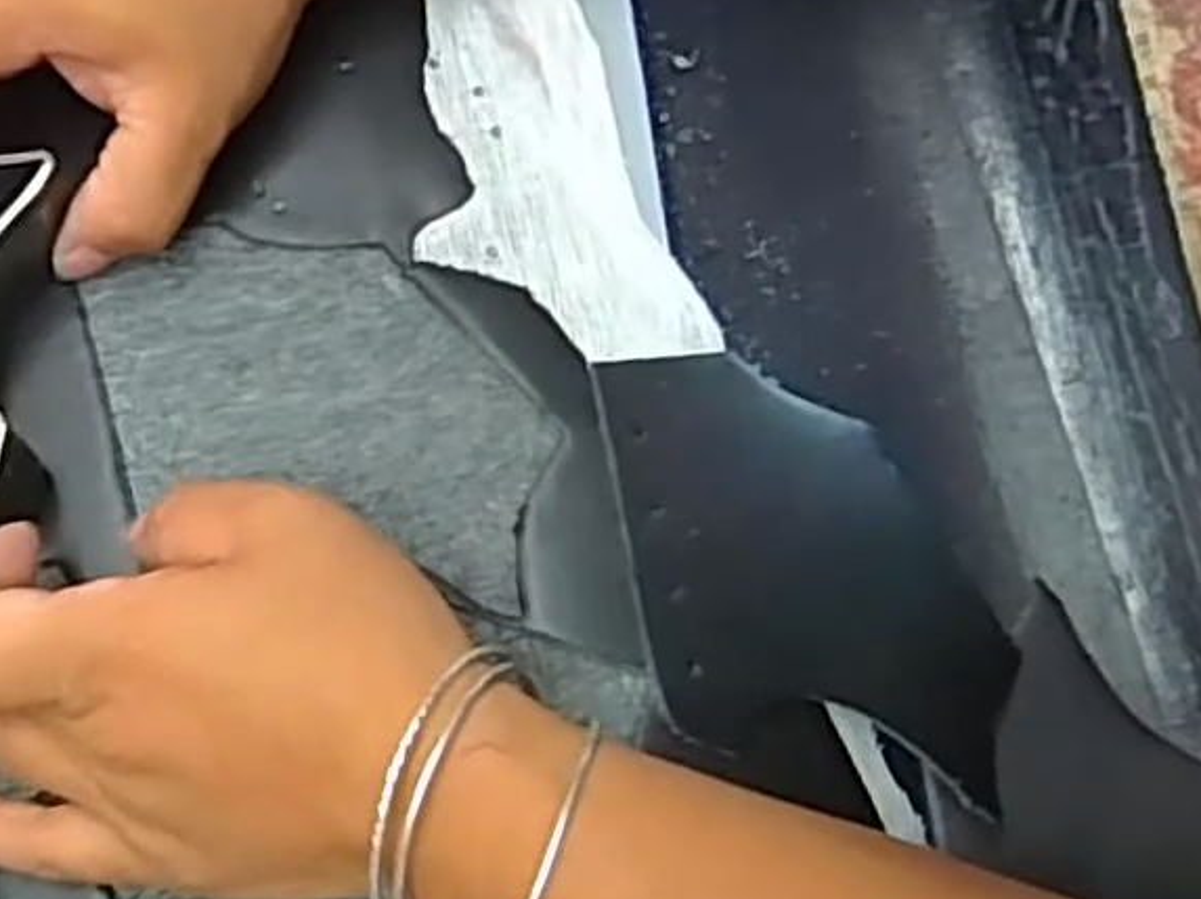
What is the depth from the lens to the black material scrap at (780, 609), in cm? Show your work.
Edge pixels: (722, 354), (722, 745)
Actual span across the view ≈ 10.1 cm
Span in pixels = 745 - 354 = 391 px
Focal length ≈ 1350 px
Distance = focal length × actual span / span in pixels = 1350 × 10.1 / 391 = 34.9 cm
